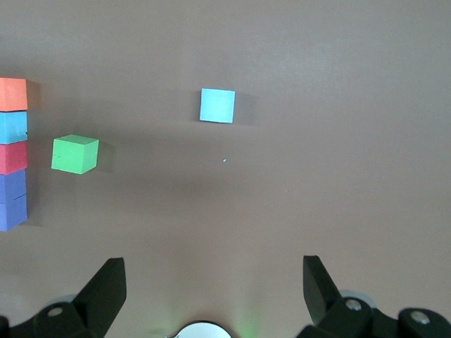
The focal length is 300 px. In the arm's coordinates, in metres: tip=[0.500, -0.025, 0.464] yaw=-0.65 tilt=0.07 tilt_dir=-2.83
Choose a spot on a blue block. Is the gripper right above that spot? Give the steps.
Blue block: pixel (218, 101)
Where the gripper would land: (236, 141)
Gap right in the image ≈ -0.030 m
Gap up in the image ≈ 0.081 m
Image right, in the arm's axes = (cos(yaw), sin(yaw)) = (cos(-0.65), sin(-0.65)) = (0.796, -0.605)
Image up, in the arm's axes = (-sin(yaw), cos(yaw)) = (0.605, 0.796)
Move = gap right × image right + gap up × image up = -0.030 × (0.796, -0.605) + 0.081 × (0.605, 0.796) = (0.025, 0.083) m
Goal = tip + move = (0.500, -0.025) + (0.025, 0.083) = (0.525, 0.058) m
Distance to move = √(0.025² + 0.083²) = 0.087 m
Lined up (within 0.02 m)? 0.087 ≥ 0.02, so no
